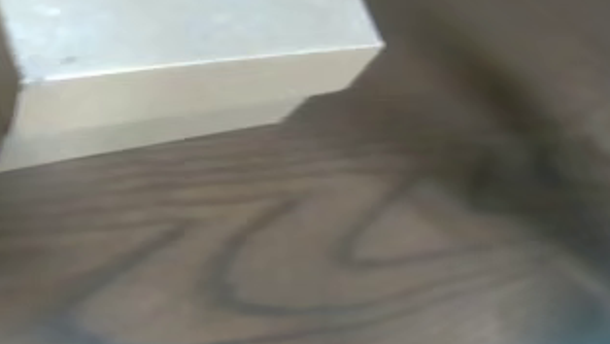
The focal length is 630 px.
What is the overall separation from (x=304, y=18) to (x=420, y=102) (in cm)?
21.0

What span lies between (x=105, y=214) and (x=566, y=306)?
363mm

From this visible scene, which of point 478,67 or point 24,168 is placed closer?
point 24,168

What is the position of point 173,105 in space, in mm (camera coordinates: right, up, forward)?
(-63, 32, 298)

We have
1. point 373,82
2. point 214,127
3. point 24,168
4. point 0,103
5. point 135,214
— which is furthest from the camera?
point 373,82

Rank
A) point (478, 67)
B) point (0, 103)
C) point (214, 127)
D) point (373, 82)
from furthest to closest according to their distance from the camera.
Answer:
point (478, 67) > point (373, 82) > point (214, 127) > point (0, 103)

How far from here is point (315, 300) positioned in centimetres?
39.2

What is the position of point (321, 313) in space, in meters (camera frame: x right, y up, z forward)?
(0.009, -0.087, 0.390)

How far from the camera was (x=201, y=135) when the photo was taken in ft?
1.275

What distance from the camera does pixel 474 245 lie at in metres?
0.487

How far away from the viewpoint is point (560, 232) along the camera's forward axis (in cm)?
54.5

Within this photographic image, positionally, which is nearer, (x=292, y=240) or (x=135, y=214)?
(x=135, y=214)

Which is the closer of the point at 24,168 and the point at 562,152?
the point at 24,168

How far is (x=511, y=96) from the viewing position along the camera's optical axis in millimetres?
579

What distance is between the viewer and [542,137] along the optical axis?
581mm

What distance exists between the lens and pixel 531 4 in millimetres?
650

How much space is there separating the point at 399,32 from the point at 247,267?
0.253 metres

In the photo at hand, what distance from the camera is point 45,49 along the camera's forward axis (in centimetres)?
23.8

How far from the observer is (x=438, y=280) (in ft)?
1.487

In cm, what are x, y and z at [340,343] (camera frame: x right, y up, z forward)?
(2.1, -10.5, 39.1)

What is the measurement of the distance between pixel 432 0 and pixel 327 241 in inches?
10.29

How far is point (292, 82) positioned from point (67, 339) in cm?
17.6

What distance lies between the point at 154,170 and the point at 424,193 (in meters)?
0.208
